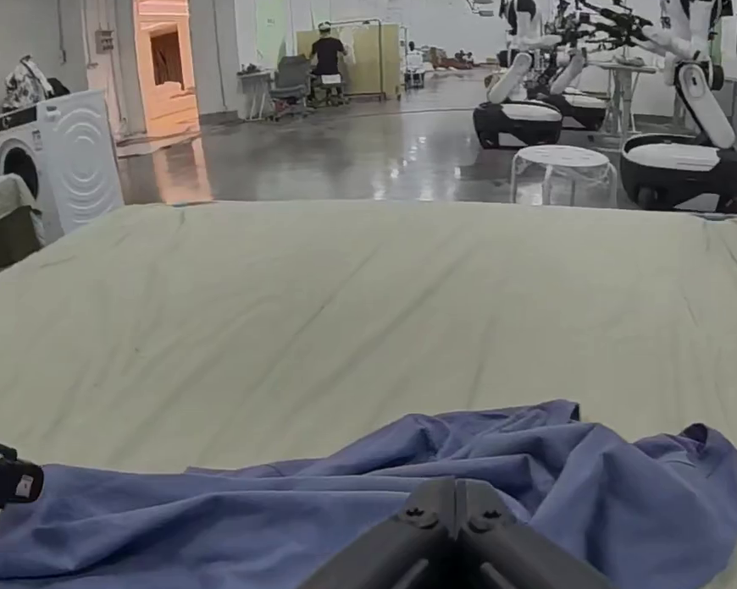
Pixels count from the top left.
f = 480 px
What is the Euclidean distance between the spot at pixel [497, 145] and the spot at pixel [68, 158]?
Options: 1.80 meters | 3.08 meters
3.08 meters

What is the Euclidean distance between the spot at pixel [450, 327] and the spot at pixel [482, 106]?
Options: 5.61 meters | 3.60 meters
3.60 meters

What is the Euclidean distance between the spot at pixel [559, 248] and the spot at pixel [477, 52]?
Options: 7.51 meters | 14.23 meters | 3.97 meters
7.51 meters

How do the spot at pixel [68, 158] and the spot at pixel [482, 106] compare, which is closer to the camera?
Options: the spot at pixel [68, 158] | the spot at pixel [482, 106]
the spot at pixel [68, 158]

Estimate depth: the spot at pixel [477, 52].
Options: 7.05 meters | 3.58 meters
7.05 meters

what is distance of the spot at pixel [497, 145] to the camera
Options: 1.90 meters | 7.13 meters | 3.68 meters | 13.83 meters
3.68 meters

